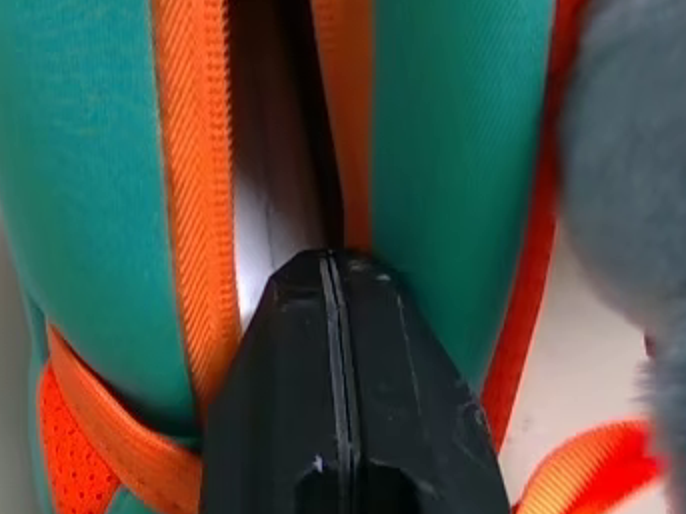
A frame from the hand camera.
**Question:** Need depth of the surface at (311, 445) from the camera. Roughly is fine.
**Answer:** Looking through the camera, the surface at (311, 445) is about 8 cm away.

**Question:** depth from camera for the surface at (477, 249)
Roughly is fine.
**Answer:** The distance from the camera to the surface at (477, 249) is 10 cm.

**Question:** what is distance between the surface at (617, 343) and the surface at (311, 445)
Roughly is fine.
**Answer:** The surface at (617, 343) and the surface at (311, 445) sit about 27 cm from each other.

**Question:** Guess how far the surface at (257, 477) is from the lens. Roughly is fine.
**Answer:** From where the picture was taken, the surface at (257, 477) is about 8 cm away.

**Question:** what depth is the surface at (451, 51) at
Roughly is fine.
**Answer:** From the viewpoint of this photo, the surface at (451, 51) is 9 cm away.

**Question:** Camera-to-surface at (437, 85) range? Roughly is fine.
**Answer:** In this image, the depth of the surface at (437, 85) is roughly 9 cm.

